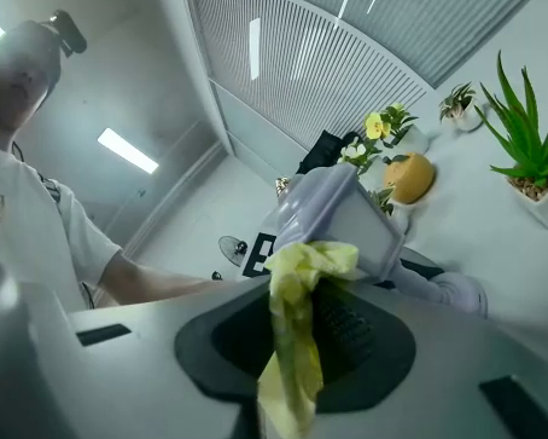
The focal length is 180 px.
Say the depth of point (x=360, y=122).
33.5 in
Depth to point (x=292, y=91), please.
39.2 in
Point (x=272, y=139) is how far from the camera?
73.0 in
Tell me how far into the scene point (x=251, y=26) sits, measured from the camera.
27.4 in
